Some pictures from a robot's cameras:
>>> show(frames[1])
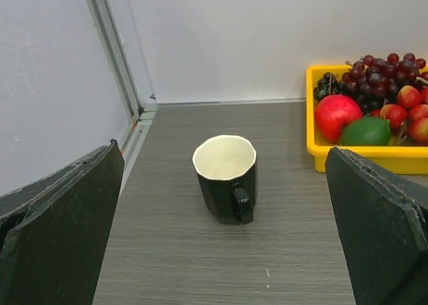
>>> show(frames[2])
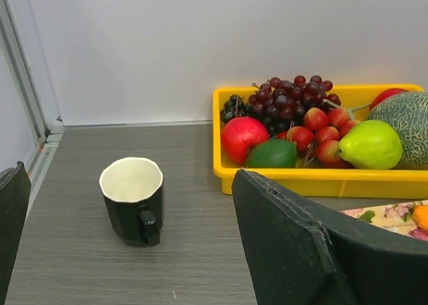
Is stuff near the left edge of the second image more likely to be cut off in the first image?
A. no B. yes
A.
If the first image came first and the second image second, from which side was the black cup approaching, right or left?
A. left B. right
B.
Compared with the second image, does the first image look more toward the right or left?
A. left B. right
A.
